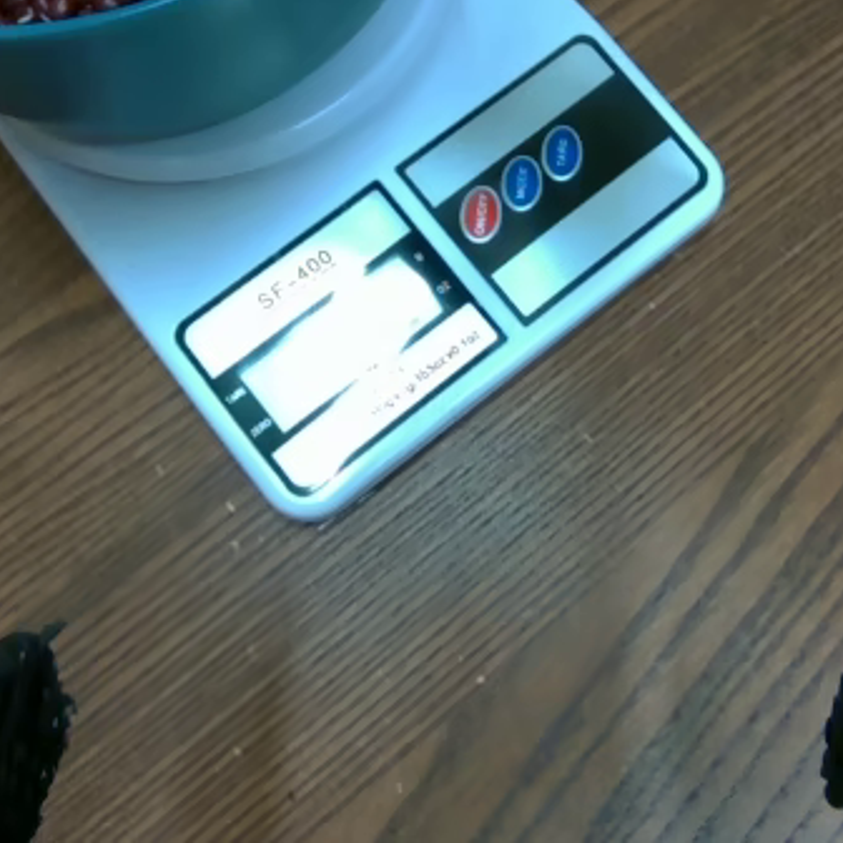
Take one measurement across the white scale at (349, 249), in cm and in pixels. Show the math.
Actual size: about 15.1 cm
Edges: (140, 332), (578, 3)
Apparent size = sqrt((578 - 140)^2 + (332 - 3)^2) = 548 px
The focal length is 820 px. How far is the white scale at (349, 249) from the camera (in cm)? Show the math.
Depth = focal length * actual size / apparent size = 820 * 15.1 / 548 = 22.6 cm
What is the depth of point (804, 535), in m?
0.21
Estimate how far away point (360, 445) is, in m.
0.21
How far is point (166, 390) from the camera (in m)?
0.23
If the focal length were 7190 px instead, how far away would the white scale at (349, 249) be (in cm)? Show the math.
Depth = focal length * actual size / apparent size = 7190 * 15.1 / 548 = 198.1 cm
